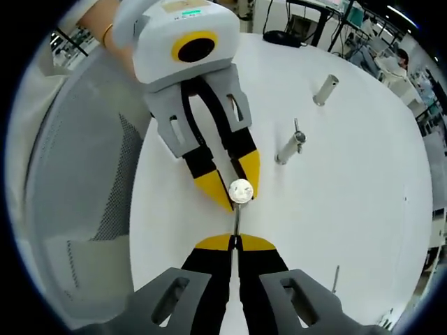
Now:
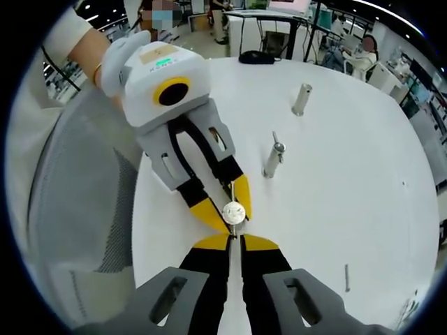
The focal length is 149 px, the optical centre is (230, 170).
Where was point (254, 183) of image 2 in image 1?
[265, 164]
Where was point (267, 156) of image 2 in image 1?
[283, 143]
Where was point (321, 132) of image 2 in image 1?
[339, 128]
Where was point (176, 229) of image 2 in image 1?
[177, 204]
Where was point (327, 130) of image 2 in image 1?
[345, 127]
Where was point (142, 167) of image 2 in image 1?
[148, 134]
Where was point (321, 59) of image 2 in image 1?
[345, 53]
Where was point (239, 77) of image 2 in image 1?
[263, 54]
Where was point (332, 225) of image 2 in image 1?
[334, 224]
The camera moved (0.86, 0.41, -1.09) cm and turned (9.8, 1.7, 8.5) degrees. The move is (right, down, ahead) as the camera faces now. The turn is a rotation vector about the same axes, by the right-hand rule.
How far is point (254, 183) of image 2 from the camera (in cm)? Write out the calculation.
Match in image 1: (265, 164)
Lens distortion: small
Corrected for the turn = (265, 164) rotated by (-9.8, -1.7, -8.5) degrees = (261, 185)
Shift in x = 261 − 254 = 7 px, too small to triangulate
Depth by eye ≈ 19.6 cm
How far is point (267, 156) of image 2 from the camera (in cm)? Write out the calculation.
Match in image 1: (283, 143)
Lens distortion: small
Corrected for the turn = (283, 143) rotated by (-9.8, -1.7, -8.5) degrees = (275, 162)
Shift in x = 275 − 267 = 8 px, too small to triangulate
Depth by eye ≈ 21.4 cm
